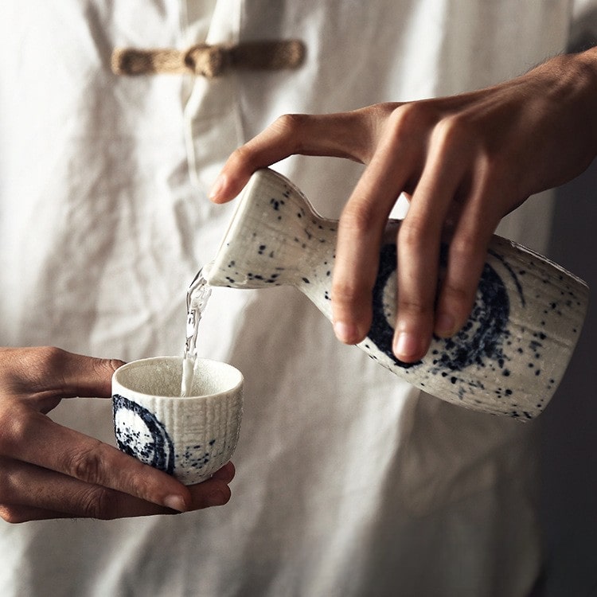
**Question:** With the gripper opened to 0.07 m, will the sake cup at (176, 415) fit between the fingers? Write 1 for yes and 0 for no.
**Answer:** 1

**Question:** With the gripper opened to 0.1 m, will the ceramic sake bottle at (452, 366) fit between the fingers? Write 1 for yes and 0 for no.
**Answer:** 1

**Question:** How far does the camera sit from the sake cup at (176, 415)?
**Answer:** ~45.7 cm.

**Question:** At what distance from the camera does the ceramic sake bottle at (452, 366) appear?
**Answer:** ~43.5 cm.

